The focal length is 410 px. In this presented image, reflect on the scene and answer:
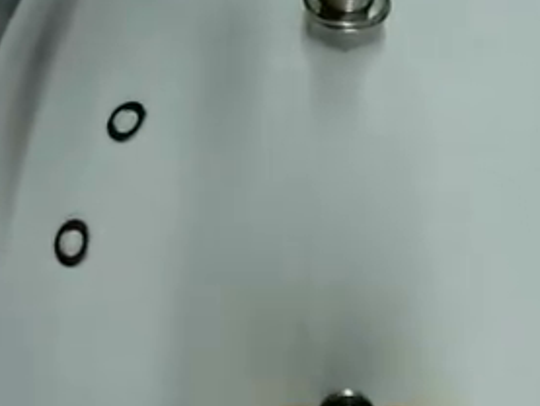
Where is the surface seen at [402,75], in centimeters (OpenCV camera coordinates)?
(5.3, -5.4, 15.9)

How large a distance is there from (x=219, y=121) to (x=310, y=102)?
1.46 inches

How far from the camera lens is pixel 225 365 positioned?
13.4 centimetres

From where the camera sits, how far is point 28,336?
148 mm

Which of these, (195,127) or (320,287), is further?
(195,127)

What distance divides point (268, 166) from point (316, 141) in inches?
0.82

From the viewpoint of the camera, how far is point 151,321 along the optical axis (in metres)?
0.14

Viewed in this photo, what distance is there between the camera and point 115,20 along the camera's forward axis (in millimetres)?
193

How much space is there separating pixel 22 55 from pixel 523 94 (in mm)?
262

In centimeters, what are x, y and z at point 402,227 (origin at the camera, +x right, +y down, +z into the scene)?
(4.6, 0.8, 14.0)

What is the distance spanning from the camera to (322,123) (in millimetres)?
157

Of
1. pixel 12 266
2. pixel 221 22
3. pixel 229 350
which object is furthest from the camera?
pixel 221 22

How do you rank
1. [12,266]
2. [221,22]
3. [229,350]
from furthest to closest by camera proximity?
1. [221,22]
2. [12,266]
3. [229,350]

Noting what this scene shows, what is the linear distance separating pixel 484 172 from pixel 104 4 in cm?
20.9

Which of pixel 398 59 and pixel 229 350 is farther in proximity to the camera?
pixel 398 59

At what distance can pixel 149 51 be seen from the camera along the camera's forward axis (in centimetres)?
18.2

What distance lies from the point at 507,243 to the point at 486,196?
0.064 ft

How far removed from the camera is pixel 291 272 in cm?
14.1

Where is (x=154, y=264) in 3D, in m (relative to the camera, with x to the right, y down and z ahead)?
(-0.043, 0.022, 0.149)

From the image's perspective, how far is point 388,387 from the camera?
12.4 centimetres

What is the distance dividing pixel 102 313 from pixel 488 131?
0.17m

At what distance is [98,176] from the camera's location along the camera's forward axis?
16.4 centimetres

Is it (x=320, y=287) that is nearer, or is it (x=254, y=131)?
(x=320, y=287)
